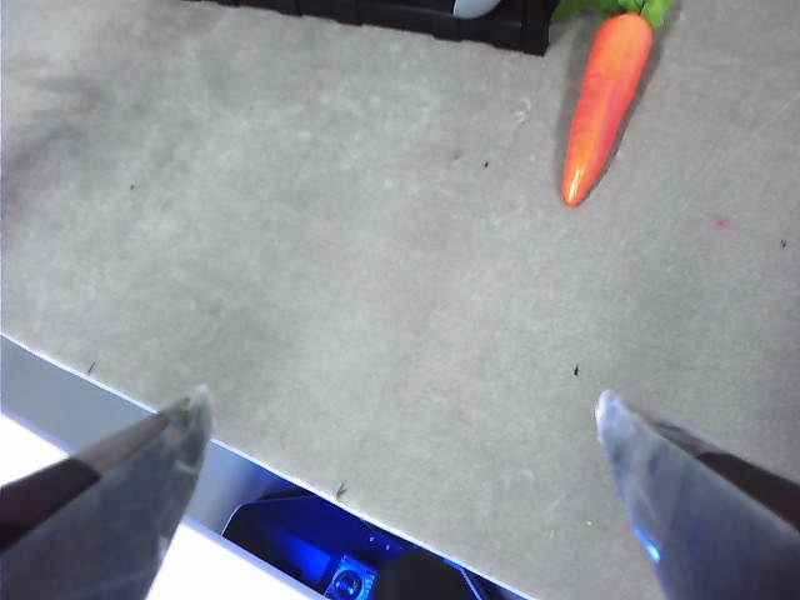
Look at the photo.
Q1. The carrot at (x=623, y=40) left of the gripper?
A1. Nope

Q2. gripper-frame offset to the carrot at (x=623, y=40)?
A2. Right by 0.144 meters; up by 0.096 meters; forward by 0.302 meters

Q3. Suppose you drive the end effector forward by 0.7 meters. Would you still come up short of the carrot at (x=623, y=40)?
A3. Nope

